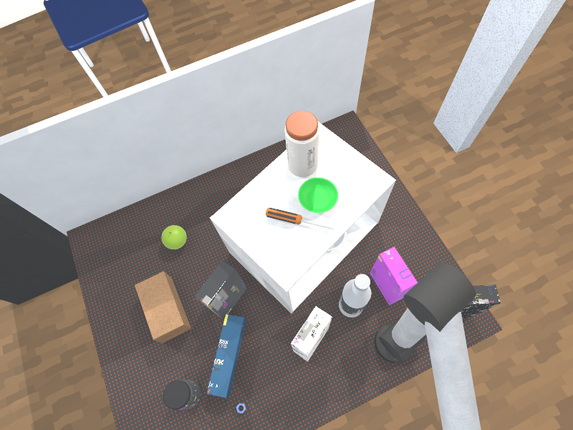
(1) Tell me the distance from the camera to the spot at pixel (393, 314). Report lengths in centimetres.
Solution: 97.3
(2) Tell me the distance from the camera to the jar at pixel (182, 394). Report lengths in centimetres.
Solution: 83.3
(3) Tell me the distance from the camera to the screwdriver at pixel (290, 217). Report lengths in centimetres.
Solution: 81.0
